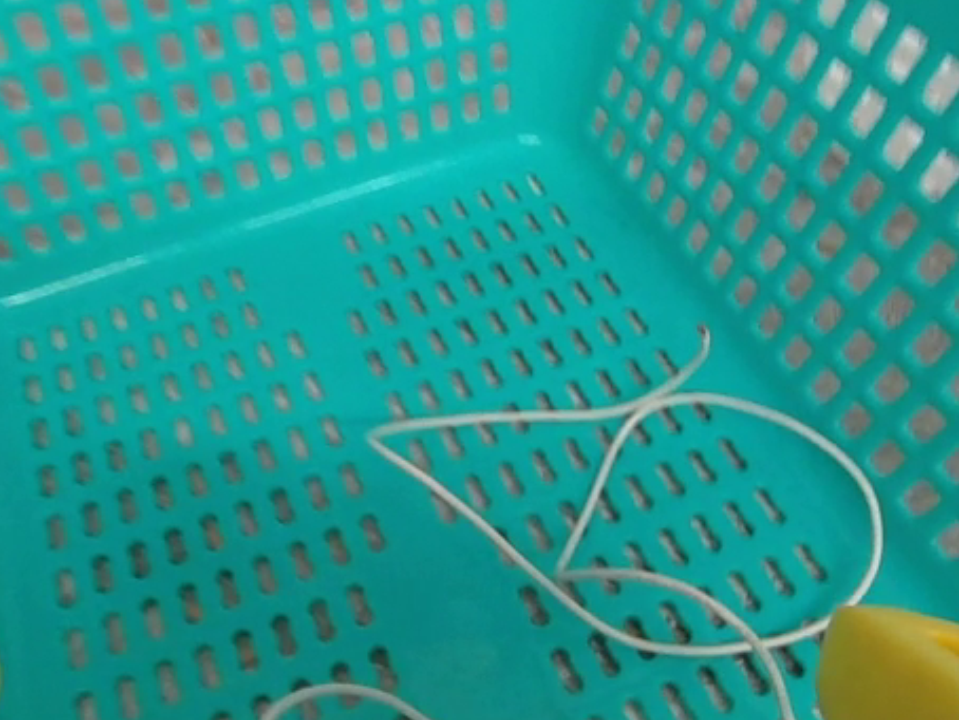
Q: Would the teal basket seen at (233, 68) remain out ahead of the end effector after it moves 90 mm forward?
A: Yes
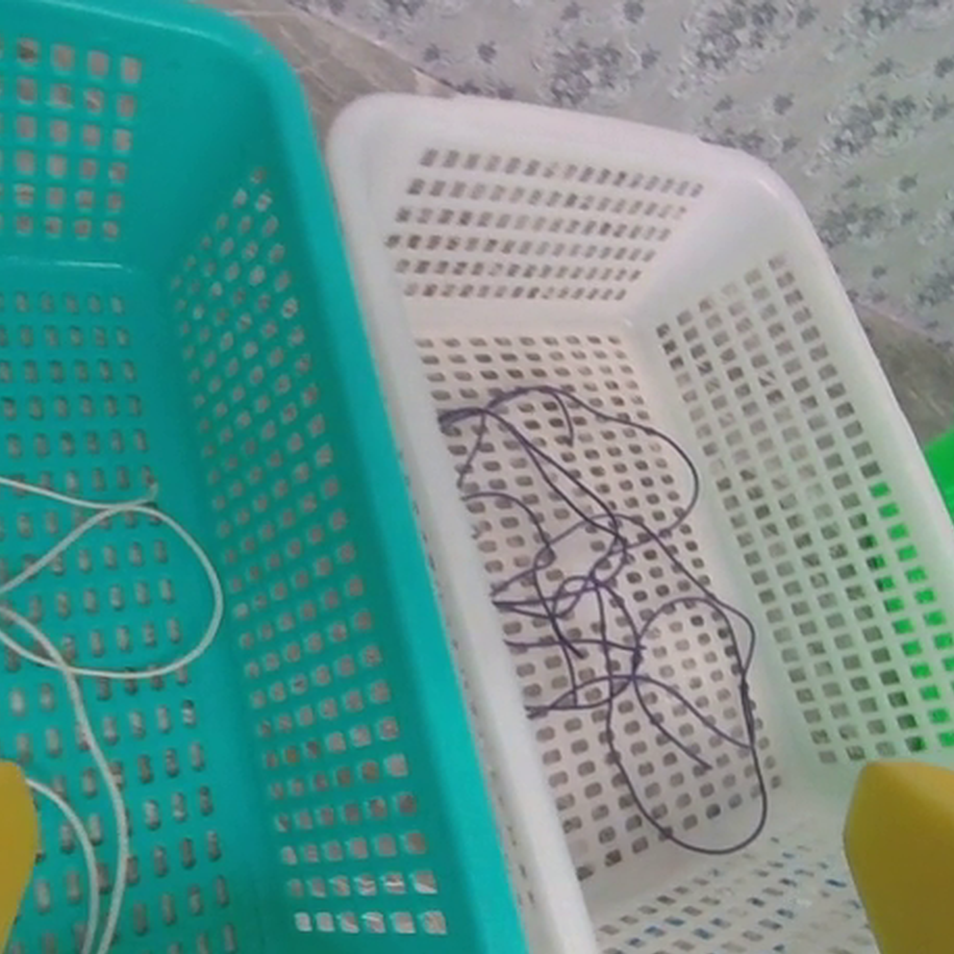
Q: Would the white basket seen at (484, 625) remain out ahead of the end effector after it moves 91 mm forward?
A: Yes
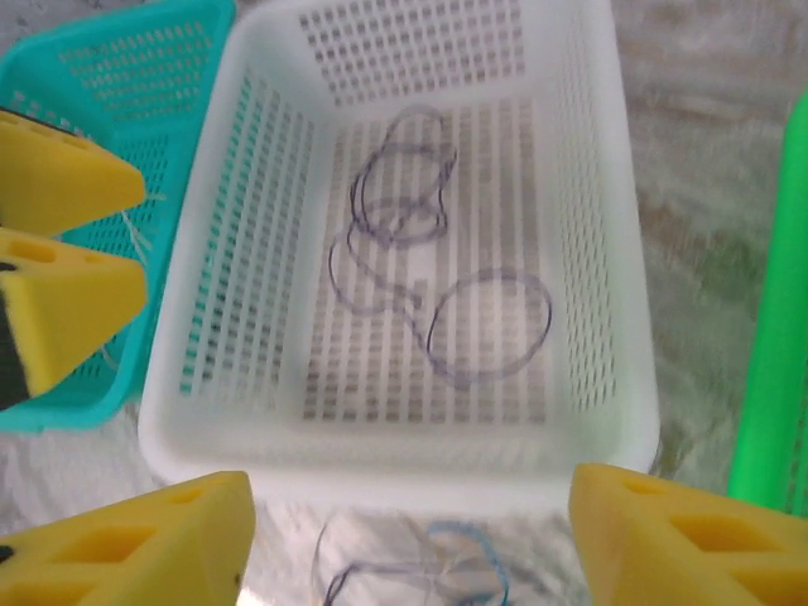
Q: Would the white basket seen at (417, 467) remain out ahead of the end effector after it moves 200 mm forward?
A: No
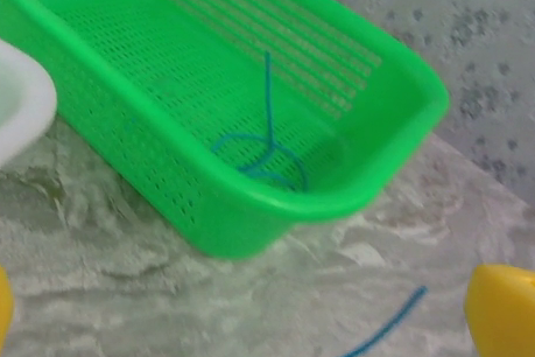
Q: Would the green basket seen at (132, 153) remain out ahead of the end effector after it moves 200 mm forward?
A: No
